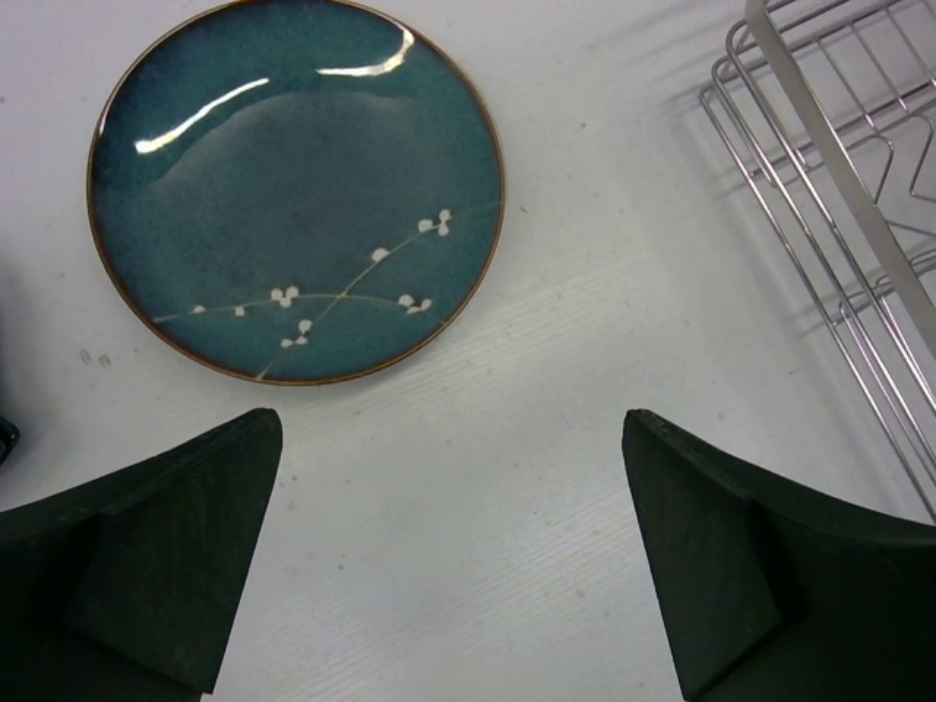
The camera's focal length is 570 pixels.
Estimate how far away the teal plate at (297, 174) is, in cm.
30.2
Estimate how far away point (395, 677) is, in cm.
33.0
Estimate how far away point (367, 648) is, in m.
0.329
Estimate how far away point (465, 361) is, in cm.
35.2
